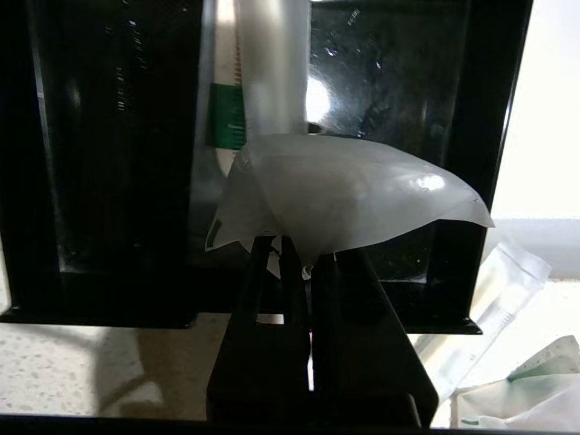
Query: Please determine whether point (46, 109) is closer to the camera than point (199, 340).
A) Yes B) No
Result: A
Query: How do point (469, 32) and point (536, 256) compare, which is closer to the camera?
A) point (536, 256) B) point (469, 32)
Result: B
Query: Along the viewing direction, how far away is the open black box at (22, 180)?
A) 10.7cm B) 4.5cm C) 16.5cm D) 6.9cm
Result: C
